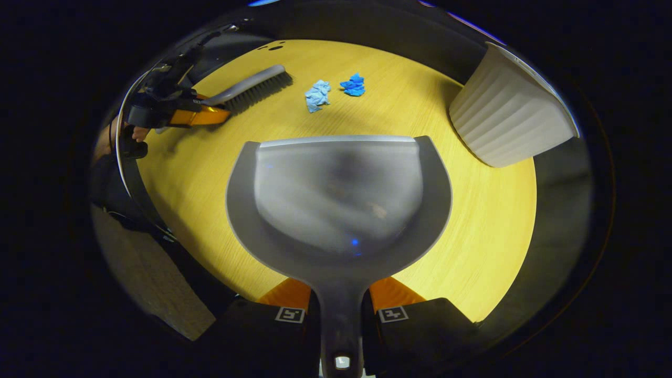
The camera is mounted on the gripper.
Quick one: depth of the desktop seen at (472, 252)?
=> 18.9 cm
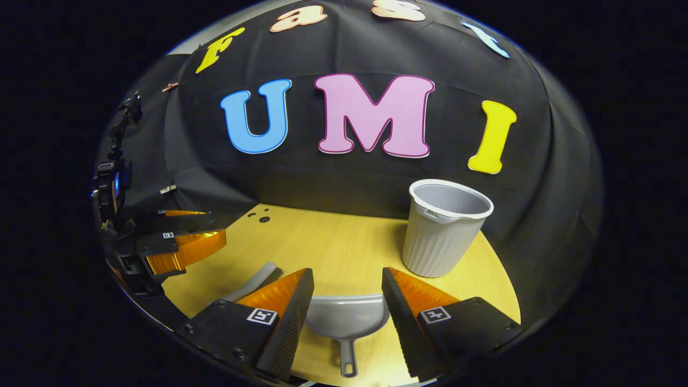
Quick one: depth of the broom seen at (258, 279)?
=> 32.6 cm
